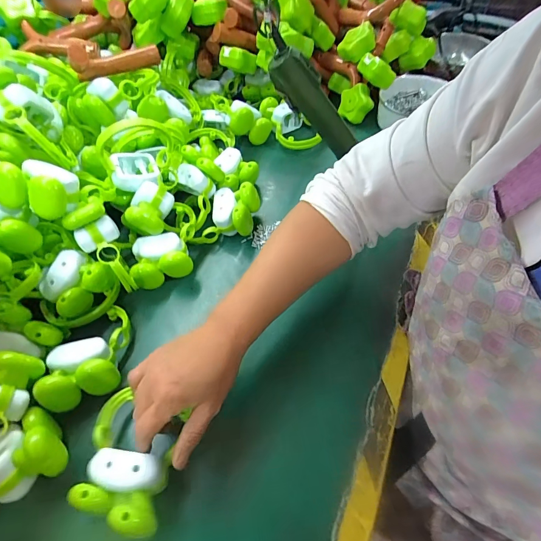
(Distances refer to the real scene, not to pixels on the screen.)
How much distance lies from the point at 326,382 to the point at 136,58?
1.829 feet

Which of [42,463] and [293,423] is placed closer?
[42,463]

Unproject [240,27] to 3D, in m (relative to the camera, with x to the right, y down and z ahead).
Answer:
(-0.052, -0.422, 0.600)

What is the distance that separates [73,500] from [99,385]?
112 mm

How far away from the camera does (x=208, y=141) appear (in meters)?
0.594

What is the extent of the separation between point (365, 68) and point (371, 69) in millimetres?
11

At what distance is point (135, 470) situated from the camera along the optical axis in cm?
32.4

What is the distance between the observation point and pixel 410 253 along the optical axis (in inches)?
19.70

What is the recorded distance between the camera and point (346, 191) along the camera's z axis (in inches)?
14.28

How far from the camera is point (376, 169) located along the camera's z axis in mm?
329

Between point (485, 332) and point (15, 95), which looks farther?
point (15, 95)

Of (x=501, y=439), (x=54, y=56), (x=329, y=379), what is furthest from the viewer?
(x=54, y=56)

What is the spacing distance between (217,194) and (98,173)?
0.600 feet

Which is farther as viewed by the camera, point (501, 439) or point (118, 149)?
point (118, 149)

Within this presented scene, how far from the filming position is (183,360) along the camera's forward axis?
13.22 inches

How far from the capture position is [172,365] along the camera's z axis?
1.100ft

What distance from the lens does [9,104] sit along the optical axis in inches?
16.28

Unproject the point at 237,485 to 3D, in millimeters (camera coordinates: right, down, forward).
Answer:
(-36, 234, 377)

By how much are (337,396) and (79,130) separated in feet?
1.781

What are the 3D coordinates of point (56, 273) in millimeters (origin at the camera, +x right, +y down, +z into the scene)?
(-267, 3, 431)

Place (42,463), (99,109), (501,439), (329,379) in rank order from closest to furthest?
(501,439), (42,463), (329,379), (99,109)

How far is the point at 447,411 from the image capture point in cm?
28.1

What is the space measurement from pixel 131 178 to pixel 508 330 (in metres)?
0.455
